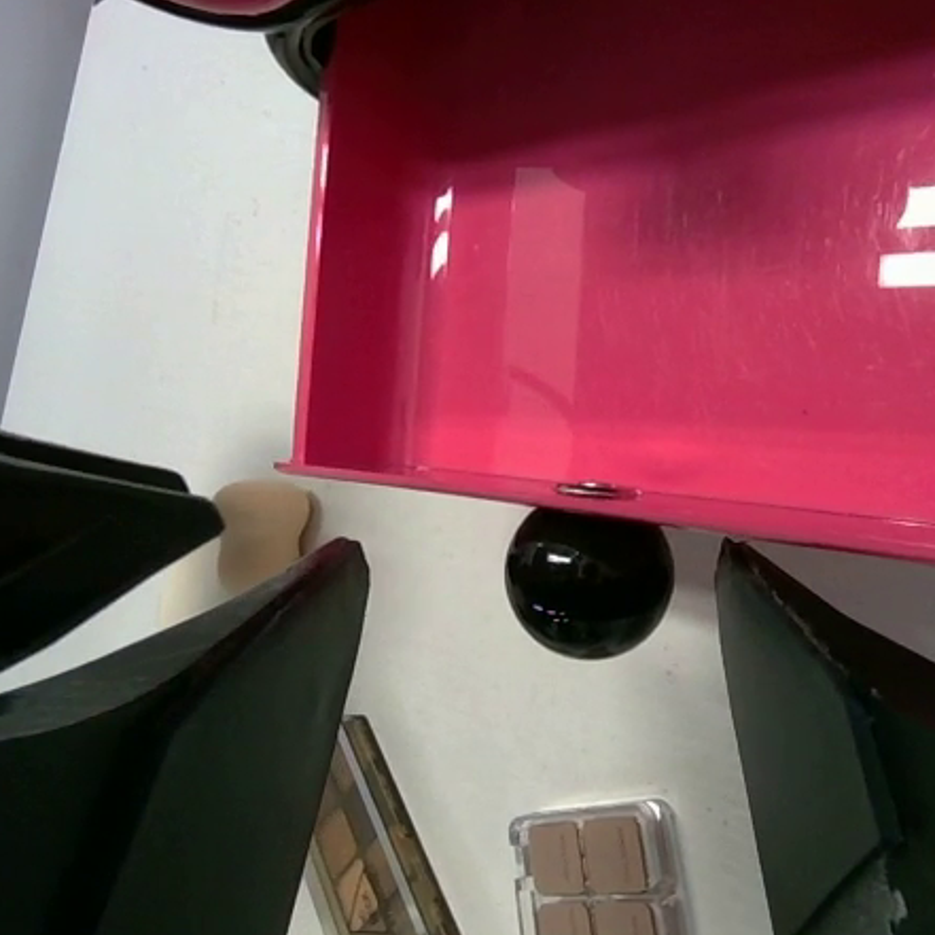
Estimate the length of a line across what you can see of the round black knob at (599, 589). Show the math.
Actual size ≈ 3.0 cm
Opposite edges: (505, 576), (671, 599)
Apparent size = √((671 - 505)² + (599 - 576)²) = 168 px
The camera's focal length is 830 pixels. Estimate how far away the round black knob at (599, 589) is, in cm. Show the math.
Distance = focal length × actual size / apparent size = 830 × 3.0 / 168 = 14.8 cm
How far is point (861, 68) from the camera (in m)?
0.139
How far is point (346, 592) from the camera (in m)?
0.140
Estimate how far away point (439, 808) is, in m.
0.280
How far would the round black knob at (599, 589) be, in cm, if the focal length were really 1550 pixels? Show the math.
Distance = focal length × actual size / apparent size = 1550 × 3.0 / 168 = 27.7 cm
